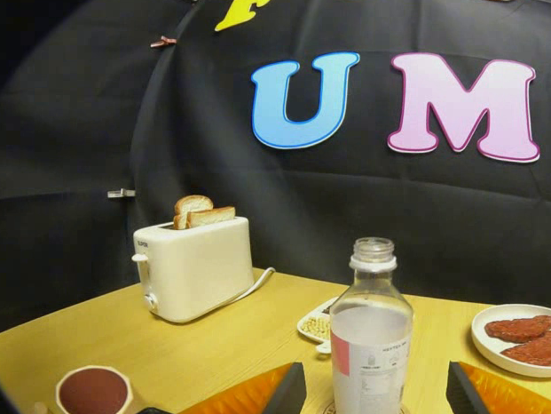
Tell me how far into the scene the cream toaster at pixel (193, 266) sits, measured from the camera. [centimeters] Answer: Approximately 47.0 cm.
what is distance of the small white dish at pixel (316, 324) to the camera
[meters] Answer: It's about 0.370 m away.
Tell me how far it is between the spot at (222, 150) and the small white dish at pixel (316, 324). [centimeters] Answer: Somewhere around 69.5 cm.
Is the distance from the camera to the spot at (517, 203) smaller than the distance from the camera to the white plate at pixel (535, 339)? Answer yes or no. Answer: No
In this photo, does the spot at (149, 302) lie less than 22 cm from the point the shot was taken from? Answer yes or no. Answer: No
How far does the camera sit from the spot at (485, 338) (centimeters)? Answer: 26.2 cm, roughly.
